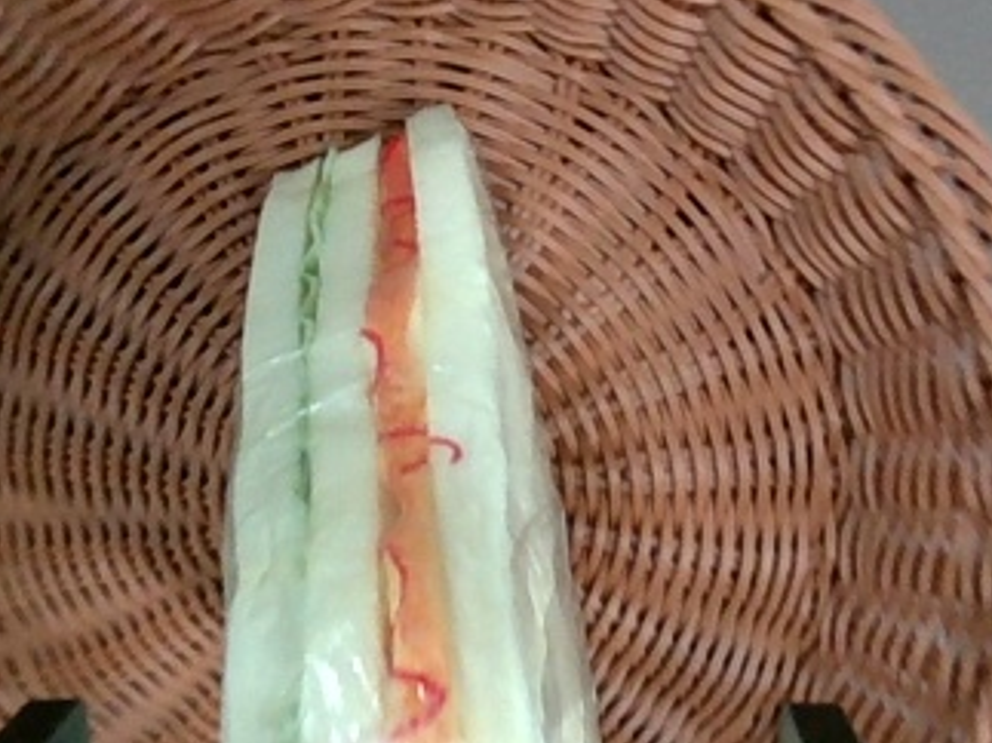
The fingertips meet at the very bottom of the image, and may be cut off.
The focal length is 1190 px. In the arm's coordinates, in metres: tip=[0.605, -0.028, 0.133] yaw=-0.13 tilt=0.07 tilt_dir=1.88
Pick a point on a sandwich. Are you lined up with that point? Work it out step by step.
Sandwich: at (391, 529)
Where the gripper would land: (451, 698)
Offset right in the image ≈ -0.011 m
Offset up in the image ≈ 0.020 m
Image right, in the arm's axes = (cos(yaw), sin(yaw)) = (cos(-0.13), sin(-0.13)) = (0.992, -0.130)
Image up, in the arm's axes = (-sin(yaw), cos(yaw)) = (0.130, 0.992)
Move = offset right · image right + offset up · image up = -0.011 · (0.992, -0.130) + 0.020 · (0.130, 0.992) = (-0.008, 0.021) m
Target = tip + move = (0.605, -0.028) + (-0.008, 0.021) = (0.597, -0.007) m
Distance to move = √((-0.008)² + 0.021²) = 0.022 m
Lined up (within 0.02 m)? 0.022 ≥ 0.02, so no
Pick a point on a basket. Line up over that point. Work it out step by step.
Basket: at (836, 201)
Where the gripper would land: (451, 698)
Offset right in the image ≈ 0.075 m
Offset up in the image ≈ 0.072 m
Image right, in the arm's axes = (cos(yaw), sin(yaw)) = (cos(-0.13), sin(-0.13)) = (0.992, -0.130)
Image up, in the arm's axes = (-sin(yaw), cos(yaw)) = (0.130, 0.992)
Move = offset right · image right + offset up · image up = 0.075 · (0.992, -0.130) + 0.072 · (0.130, 0.992) = (0.084, 0.062) m
Target = tip + move = (0.605, -0.028) + (0.084, 0.062) = (0.689, 0.034) m
Distance to move = √(0.084² + 0.062²) = 0.104 m
Lined up before the move (within 0.02 m)? 0.104 ≥ 0.02, so no
